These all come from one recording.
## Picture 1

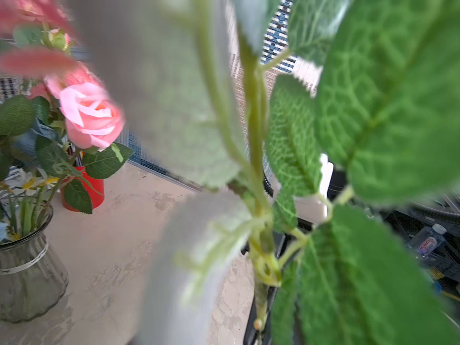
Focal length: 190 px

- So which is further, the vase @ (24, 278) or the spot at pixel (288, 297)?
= vase @ (24, 278)
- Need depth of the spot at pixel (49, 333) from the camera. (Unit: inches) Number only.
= 14.7
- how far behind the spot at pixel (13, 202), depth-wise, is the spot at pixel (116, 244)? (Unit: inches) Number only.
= 10.5
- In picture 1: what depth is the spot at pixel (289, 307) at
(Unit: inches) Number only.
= 2.8
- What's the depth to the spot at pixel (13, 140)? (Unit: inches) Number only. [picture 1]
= 9.7
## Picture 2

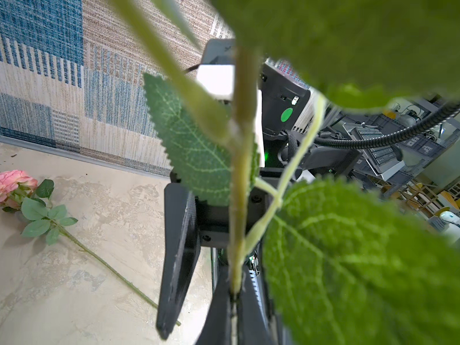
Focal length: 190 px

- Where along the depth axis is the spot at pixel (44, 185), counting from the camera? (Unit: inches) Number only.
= 17.8
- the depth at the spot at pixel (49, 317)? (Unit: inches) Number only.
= 13.6
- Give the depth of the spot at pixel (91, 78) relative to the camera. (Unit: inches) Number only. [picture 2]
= 20.1
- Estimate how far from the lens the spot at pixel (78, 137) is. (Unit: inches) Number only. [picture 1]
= 6.9
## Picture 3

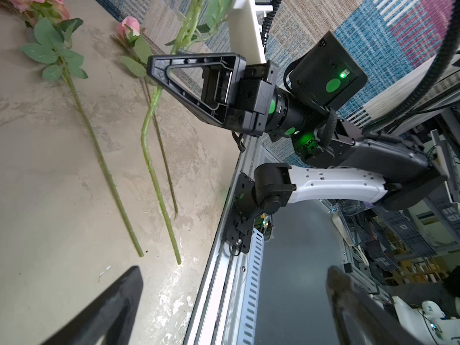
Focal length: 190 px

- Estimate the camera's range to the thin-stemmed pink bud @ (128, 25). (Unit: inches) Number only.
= 17.7
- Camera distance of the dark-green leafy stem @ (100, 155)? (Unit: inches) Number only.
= 12.8
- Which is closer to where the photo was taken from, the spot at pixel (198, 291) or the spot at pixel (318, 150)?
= spot at pixel (318, 150)
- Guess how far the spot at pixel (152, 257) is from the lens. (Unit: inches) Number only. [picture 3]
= 12.1
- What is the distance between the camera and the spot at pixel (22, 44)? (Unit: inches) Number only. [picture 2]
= 18.1
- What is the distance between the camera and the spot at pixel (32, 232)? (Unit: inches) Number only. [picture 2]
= 15.4
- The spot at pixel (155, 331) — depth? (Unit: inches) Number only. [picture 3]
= 10.6
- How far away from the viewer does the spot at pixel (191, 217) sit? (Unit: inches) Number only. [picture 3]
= 15.1
